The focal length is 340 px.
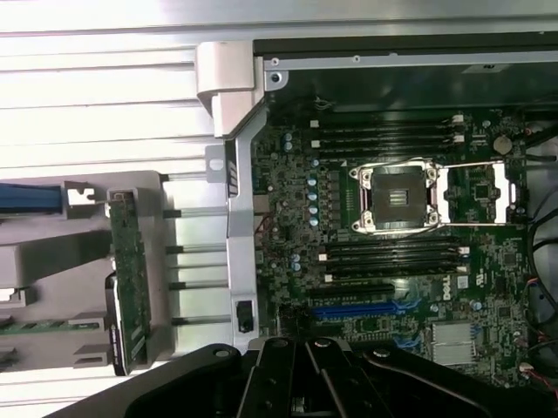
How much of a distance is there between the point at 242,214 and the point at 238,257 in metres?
0.028

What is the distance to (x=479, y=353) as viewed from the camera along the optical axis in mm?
370

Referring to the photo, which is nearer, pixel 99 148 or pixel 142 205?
pixel 142 205

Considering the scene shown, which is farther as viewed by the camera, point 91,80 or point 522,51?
point 91,80

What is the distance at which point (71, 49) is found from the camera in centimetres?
36.6

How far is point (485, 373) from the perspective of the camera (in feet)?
1.223

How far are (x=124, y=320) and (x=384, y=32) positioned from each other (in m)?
0.390

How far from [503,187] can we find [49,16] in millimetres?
494

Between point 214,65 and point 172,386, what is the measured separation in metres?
0.179

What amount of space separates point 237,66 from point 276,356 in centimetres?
16.8

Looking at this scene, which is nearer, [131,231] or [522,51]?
[522,51]

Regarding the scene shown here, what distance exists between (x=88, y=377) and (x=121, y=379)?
3.8 centimetres

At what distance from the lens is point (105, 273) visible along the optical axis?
1.211 feet

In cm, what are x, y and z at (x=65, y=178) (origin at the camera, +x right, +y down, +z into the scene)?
(-22.7, -3.7, 36.4)

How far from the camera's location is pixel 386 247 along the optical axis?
361mm

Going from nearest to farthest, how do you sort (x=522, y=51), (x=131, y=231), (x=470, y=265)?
(x=522, y=51), (x=131, y=231), (x=470, y=265)

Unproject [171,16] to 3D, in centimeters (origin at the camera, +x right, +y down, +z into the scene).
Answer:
(-11.5, -21.3, 36.7)

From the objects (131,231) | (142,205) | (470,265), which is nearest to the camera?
(131,231)

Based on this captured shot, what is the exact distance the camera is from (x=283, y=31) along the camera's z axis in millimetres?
370

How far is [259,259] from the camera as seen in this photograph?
0.346 metres

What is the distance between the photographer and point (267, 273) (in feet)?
1.179

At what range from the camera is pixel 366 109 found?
0.349 meters

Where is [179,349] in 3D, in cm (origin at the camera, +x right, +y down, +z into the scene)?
(-11.1, 15.3, 38.1)
